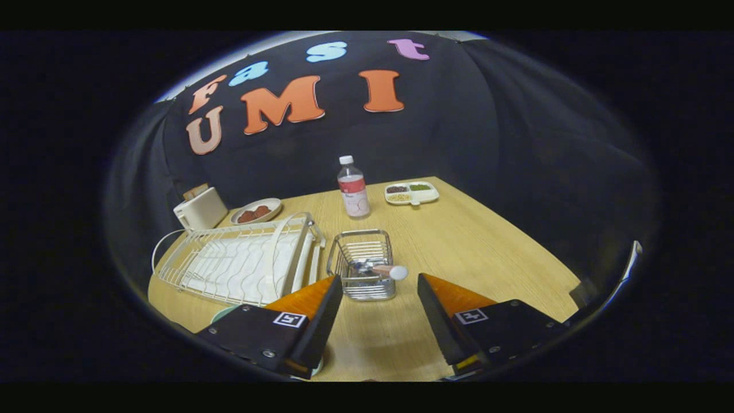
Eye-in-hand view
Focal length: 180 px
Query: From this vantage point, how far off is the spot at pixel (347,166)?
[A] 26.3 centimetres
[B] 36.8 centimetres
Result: [B] 36.8 centimetres
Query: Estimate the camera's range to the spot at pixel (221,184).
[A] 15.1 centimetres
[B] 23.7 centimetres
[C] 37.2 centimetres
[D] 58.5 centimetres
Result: [D] 58.5 centimetres
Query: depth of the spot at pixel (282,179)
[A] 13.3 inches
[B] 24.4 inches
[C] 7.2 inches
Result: [B] 24.4 inches
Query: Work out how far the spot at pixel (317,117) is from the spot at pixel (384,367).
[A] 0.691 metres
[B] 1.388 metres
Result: [A] 0.691 metres
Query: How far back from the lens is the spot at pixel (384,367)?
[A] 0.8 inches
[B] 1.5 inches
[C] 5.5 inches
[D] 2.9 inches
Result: [C] 5.5 inches
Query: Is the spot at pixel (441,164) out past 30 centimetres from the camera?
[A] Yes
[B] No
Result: [A] Yes
